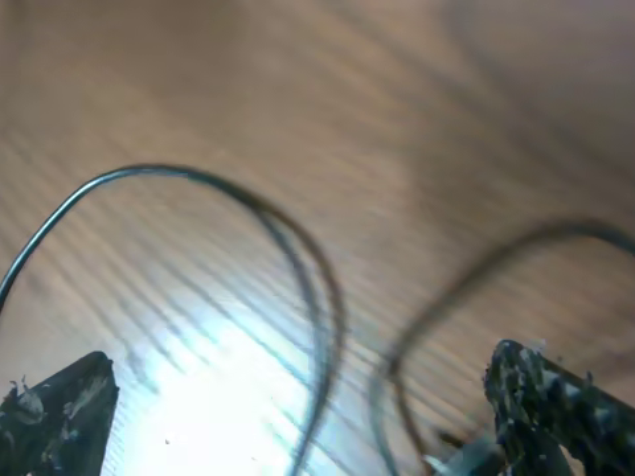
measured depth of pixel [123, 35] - 23cm.
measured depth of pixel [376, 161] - 20cm.
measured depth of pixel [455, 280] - 20cm.
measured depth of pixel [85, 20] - 24cm.
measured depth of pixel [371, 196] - 20cm.
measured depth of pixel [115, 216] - 23cm.
